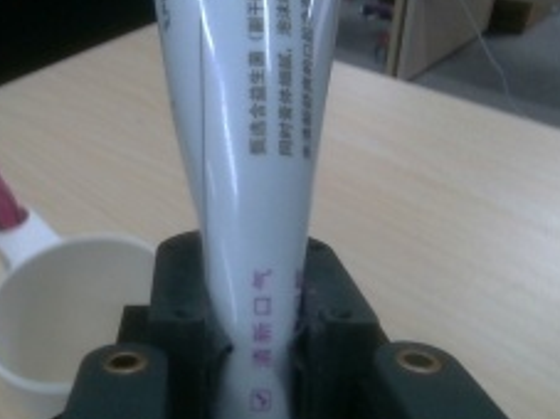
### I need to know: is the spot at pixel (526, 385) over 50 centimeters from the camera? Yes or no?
No.

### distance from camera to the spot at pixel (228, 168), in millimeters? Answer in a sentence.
Measured from the camera, the spot at pixel (228, 168) is 80 millimeters away.

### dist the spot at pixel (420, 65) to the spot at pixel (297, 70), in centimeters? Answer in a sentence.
In the real scene, the spot at pixel (420, 65) and the spot at pixel (297, 70) are separated by 203.4 centimeters, point to point.

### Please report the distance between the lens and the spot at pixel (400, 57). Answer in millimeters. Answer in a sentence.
The spot at pixel (400, 57) appears at a camera distance of 1890 millimeters.

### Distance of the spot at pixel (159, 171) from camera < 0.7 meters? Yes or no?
Yes.

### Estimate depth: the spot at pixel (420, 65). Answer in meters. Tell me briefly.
The depth of the spot at pixel (420, 65) is 2.000 meters.

